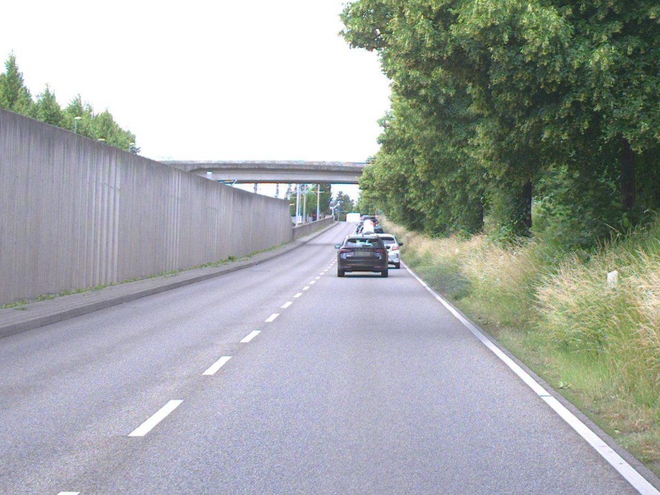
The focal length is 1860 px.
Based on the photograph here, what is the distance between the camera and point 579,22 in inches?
1020

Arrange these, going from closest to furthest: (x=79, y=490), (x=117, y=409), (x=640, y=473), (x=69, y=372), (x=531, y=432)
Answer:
(x=79, y=490) → (x=640, y=473) → (x=531, y=432) → (x=117, y=409) → (x=69, y=372)

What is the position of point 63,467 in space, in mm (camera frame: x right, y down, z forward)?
(-1723, 1417, 12081)

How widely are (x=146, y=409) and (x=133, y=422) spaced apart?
1092 millimetres

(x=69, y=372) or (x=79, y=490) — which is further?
(x=69, y=372)

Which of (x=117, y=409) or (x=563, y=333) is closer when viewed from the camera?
(x=117, y=409)

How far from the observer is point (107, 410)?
16.0 m

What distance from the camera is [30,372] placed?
19.8 meters

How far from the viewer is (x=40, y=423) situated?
14748 mm

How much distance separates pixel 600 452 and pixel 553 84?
14.5 m

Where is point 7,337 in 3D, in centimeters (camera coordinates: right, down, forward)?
(-440, 122, 2552)

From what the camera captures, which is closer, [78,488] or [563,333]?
[78,488]

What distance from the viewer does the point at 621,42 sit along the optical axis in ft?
86.9

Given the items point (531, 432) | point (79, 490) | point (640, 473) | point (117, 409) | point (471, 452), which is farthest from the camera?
point (117, 409)

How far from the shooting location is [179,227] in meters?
55.6

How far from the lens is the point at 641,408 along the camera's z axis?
15652 mm

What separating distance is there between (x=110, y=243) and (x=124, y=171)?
8.48 ft

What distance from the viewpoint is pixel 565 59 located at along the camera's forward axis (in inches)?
1032

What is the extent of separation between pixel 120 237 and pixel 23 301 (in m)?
11.2

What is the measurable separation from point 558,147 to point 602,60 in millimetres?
4404

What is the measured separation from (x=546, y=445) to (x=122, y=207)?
31112 mm

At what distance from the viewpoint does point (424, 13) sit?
28.1 m

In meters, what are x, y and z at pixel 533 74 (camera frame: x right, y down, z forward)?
(2.94, -2.49, 26.69)
